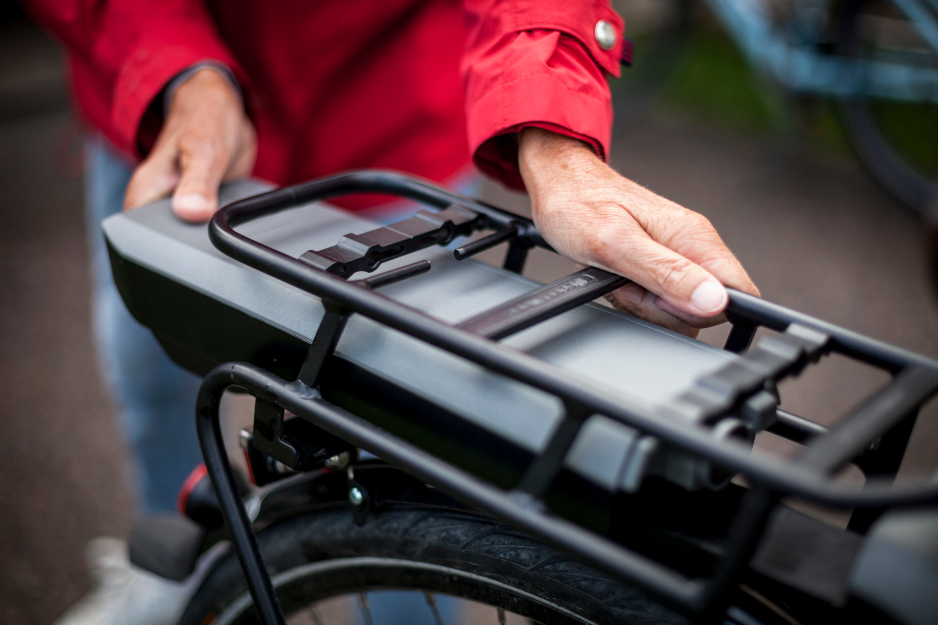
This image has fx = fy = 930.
<question>How much jaw opening does the bicycle tire @ (423, 567) require?</question>
<answer>approx. 4.9 cm</answer>
<question>How far do you reckon the silver battery casing @ (412, 359) is from the bicycle tire @ (423, 567)?</question>
<answer>approx. 15.9 cm</answer>
<question>Please report the distance between the lens and the silver battery casing @ (412, 359).</question>
<answer>approx. 48.6 cm</answer>
